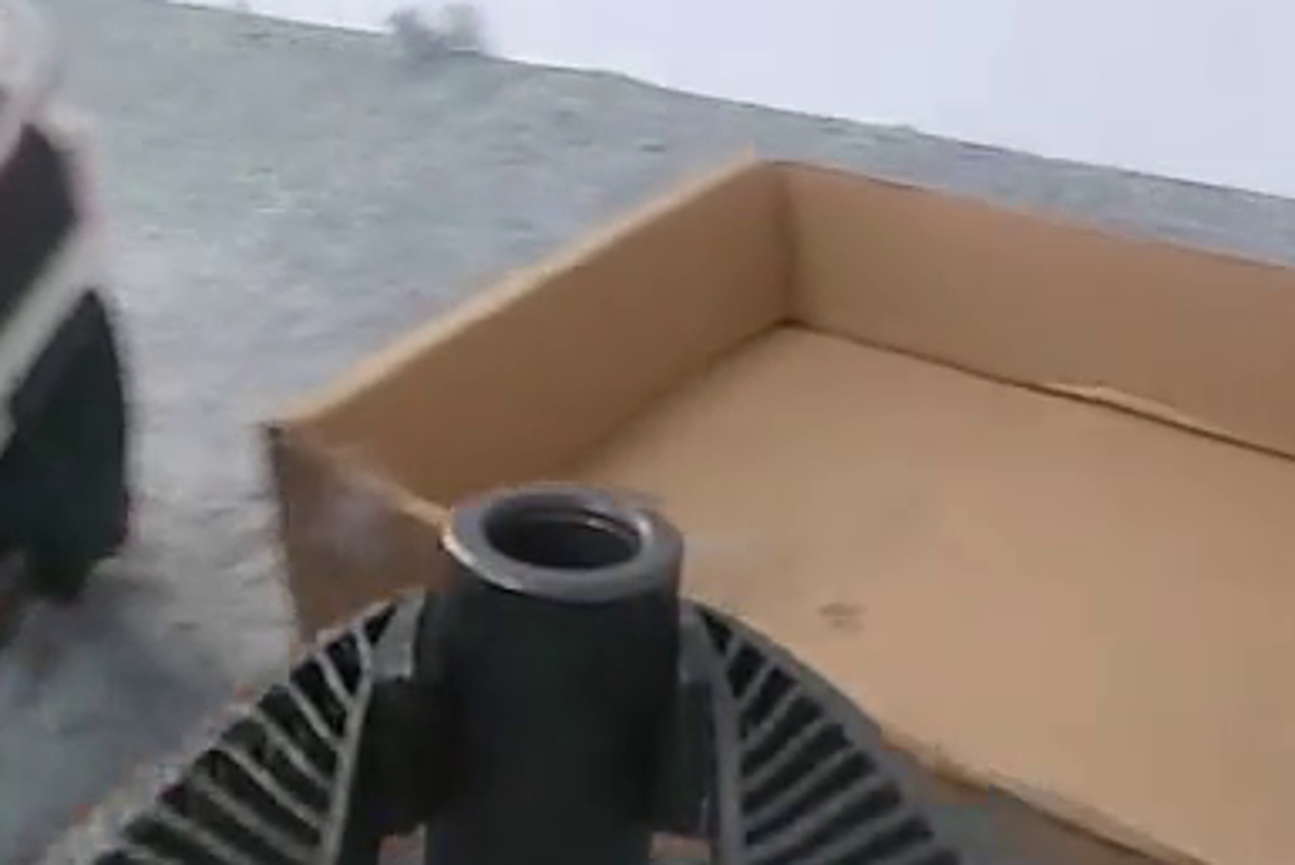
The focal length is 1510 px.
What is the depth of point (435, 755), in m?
0.114
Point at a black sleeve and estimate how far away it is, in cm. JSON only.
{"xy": [546, 809], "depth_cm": 11.2}
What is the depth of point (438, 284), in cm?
37.4
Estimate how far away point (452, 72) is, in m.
0.518
